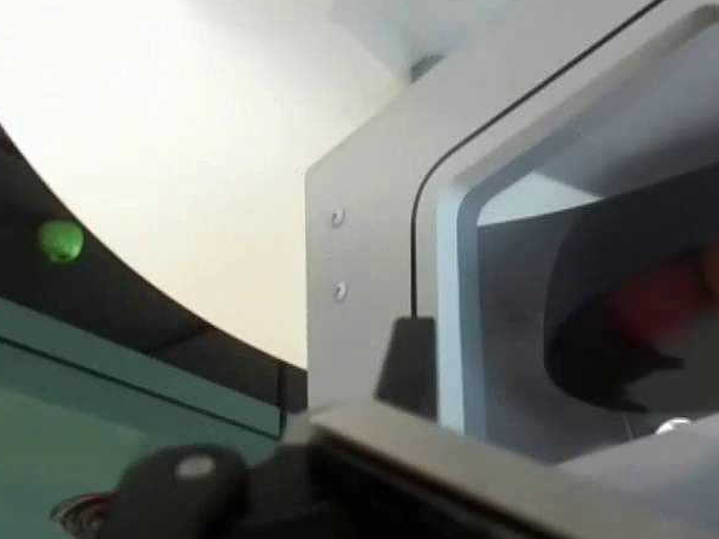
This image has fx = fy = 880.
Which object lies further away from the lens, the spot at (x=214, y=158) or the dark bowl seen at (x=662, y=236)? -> The spot at (x=214, y=158) is further away.
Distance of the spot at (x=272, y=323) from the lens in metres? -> 0.600 m, roughly.
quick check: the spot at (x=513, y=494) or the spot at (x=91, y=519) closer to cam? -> The spot at (x=513, y=494), I think.
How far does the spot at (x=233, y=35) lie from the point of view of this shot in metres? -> Its depth is about 0.384 m.
